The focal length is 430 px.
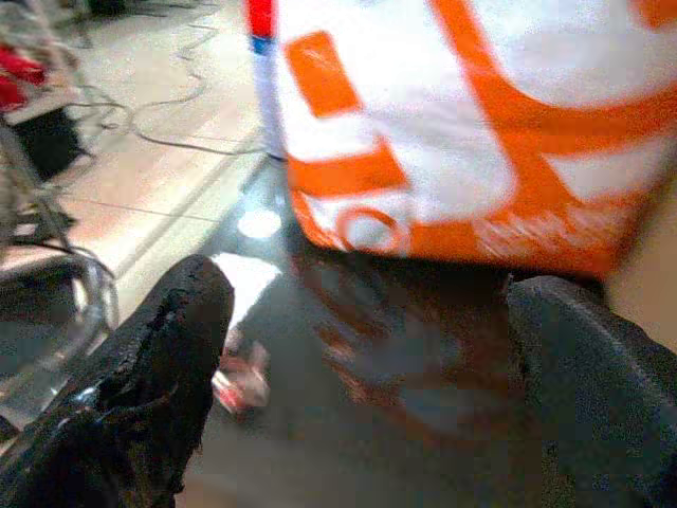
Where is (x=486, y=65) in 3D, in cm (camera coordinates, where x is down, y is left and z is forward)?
(-11.4, -9.1, 26.3)

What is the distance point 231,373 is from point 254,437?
5.2 cm

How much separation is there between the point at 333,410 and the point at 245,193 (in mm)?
293

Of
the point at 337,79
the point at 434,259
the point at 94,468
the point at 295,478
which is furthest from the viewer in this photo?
the point at 434,259

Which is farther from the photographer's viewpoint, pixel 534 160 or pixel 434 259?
pixel 434 259

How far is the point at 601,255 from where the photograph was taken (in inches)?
12.17

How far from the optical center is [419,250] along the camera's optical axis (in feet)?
1.204

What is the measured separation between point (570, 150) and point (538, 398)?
233mm

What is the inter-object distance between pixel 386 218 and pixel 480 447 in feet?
0.607

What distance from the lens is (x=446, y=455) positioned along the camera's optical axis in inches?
10.23

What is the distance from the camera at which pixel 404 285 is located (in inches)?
14.30

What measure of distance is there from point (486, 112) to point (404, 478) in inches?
9.13

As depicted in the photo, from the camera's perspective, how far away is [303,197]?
1.300ft

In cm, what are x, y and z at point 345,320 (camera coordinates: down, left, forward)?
(5.5, -0.6, 33.8)

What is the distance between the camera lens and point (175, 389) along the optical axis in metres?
0.071

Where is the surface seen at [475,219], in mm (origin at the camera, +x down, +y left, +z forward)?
(-23, -104, 325)

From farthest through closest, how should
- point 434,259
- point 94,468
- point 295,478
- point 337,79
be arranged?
point 434,259
point 337,79
point 295,478
point 94,468

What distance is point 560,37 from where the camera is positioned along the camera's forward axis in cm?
24.0

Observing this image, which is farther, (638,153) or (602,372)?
(638,153)

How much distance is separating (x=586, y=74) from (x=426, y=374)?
0.212 m

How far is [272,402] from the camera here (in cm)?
28.9

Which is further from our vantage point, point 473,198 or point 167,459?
point 473,198

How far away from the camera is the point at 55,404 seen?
0.059 m
